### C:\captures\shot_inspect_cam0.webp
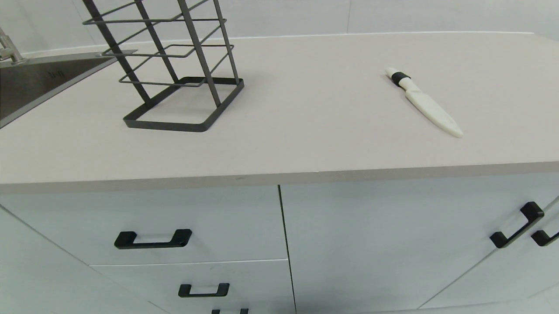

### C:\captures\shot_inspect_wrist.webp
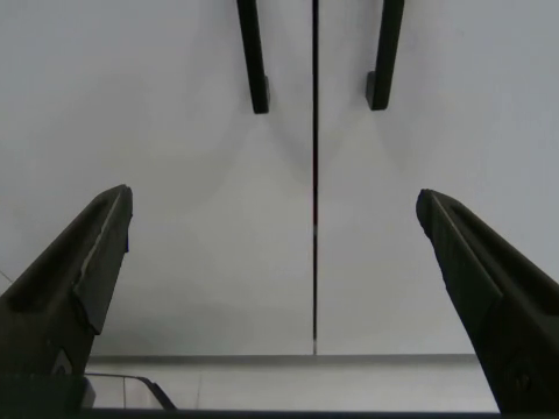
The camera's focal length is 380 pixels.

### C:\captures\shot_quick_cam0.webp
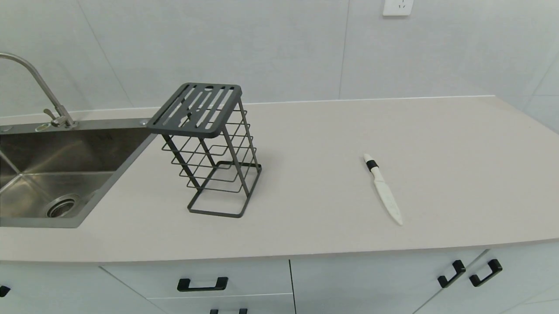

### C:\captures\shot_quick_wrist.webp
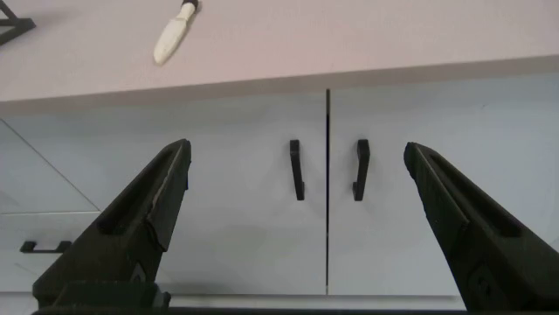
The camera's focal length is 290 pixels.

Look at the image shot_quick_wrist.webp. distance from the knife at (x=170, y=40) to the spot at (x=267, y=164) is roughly 0.20 metres
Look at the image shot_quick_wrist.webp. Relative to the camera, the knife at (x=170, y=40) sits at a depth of 0.36 metres.
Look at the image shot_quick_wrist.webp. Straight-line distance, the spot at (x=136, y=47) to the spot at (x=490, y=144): 0.46 metres.
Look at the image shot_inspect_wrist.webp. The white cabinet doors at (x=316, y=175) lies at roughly 0.33 metres from the camera.
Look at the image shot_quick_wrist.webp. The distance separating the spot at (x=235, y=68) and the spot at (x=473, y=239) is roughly 0.27 metres.
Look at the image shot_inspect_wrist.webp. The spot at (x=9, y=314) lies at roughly 0.07 metres from the camera.
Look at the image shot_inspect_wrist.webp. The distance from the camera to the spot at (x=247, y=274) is 0.43 metres.
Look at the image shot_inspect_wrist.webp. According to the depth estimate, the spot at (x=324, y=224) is 0.37 metres from the camera.
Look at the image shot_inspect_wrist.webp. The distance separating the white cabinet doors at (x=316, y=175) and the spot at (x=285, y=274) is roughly 0.15 metres.
